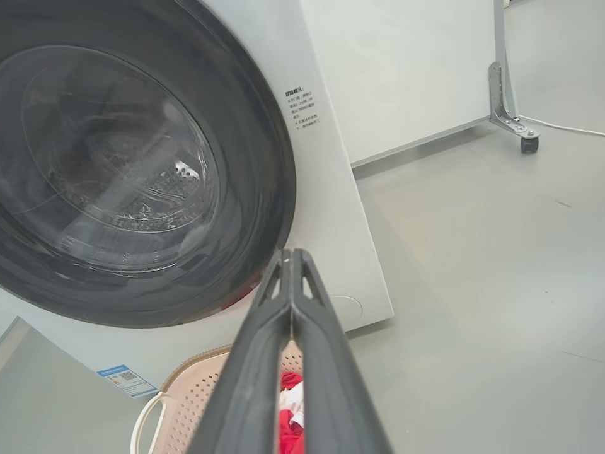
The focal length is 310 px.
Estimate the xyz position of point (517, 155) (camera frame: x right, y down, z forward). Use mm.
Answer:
(651, -217, 956)

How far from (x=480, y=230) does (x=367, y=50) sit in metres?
0.584

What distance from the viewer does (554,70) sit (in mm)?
1362

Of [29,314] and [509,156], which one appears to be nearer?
[29,314]

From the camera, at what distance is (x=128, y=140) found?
17.05 inches

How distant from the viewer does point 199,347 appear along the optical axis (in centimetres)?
58.6

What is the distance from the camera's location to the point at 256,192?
41.9cm

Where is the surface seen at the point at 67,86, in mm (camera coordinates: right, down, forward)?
(-278, -167, 377)

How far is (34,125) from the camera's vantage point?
0.403 metres

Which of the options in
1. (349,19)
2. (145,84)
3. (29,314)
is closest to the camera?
(145,84)

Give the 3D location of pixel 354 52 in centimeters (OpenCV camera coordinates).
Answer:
(14.5, -48.9, 91.1)

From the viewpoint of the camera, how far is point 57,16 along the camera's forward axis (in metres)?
0.313

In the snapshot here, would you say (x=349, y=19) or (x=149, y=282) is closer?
(x=149, y=282)

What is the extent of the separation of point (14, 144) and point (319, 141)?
1.295 feet

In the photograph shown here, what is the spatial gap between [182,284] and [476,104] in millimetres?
1041

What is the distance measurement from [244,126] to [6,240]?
38.1cm

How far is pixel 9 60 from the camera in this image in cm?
33.4

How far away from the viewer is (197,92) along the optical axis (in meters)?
0.367

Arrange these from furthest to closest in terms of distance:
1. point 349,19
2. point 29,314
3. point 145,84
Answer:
point 349,19
point 29,314
point 145,84

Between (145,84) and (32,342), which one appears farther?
(32,342)

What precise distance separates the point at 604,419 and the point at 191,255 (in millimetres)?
618

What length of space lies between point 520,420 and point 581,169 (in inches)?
27.67

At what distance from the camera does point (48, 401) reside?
0.833 m
